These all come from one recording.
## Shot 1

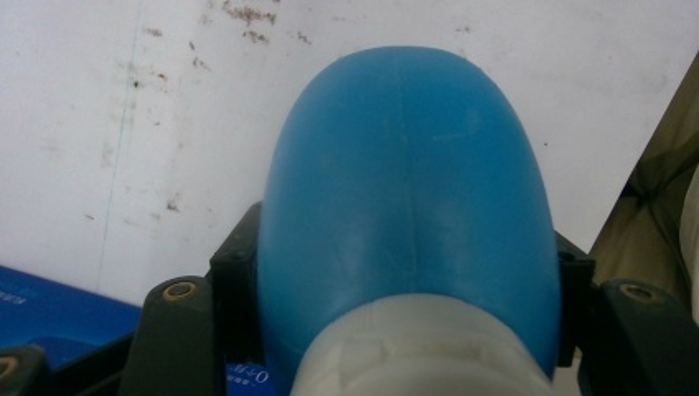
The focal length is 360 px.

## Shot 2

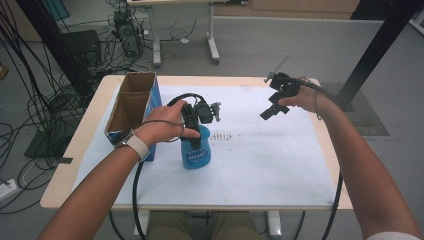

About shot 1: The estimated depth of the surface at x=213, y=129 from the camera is 21.5 cm.
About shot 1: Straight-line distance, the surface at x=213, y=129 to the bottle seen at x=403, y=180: 17.5 cm.
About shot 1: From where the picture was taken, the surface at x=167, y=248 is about 23.5 cm away.
